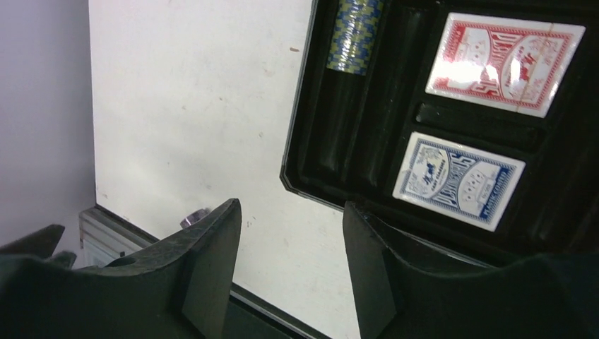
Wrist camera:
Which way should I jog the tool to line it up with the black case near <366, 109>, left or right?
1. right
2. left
1.
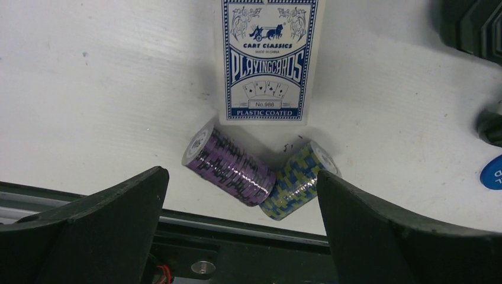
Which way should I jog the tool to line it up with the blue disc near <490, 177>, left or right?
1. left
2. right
2.
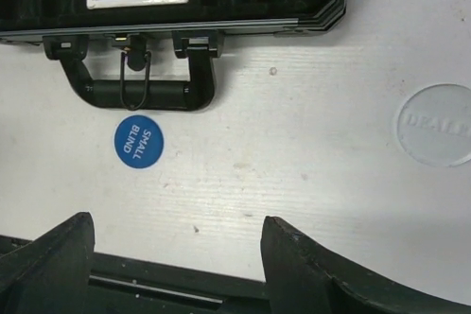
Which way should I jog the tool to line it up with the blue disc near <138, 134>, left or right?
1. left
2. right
1.
